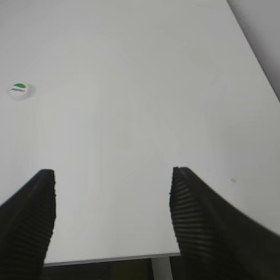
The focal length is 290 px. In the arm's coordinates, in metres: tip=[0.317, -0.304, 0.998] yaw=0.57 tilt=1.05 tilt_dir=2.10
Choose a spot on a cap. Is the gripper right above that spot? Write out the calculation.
Cap: pixel (19, 91)
Where the gripper would land: (98, 279)
Gap right in the picture ≈ -0.133 m
Gap up in the picture ≈ 0.276 m
Picture right, in the arm's axes = (cos(yaw), sin(yaw)) = (cos(0.57), sin(0.57)) = (0.842, 0.540)
Picture up, in the arm's axes = (-sin(yaw), cos(yaw)) = (-0.540, 0.842)
Move = gap right · picture right + gap up · picture up = -0.133 · (0.842, 0.540) + 0.276 · (-0.540, 0.842) = (-0.261, 0.161) m
New position = tip + move = (0.317, -0.304) + (-0.261, 0.161) = (0.056, -0.143) m
Distance to move = √((-0.261)² + 0.161²) = 0.307 m
Lined up (within 0.02 m)? 0.307 ≥ 0.02, so no
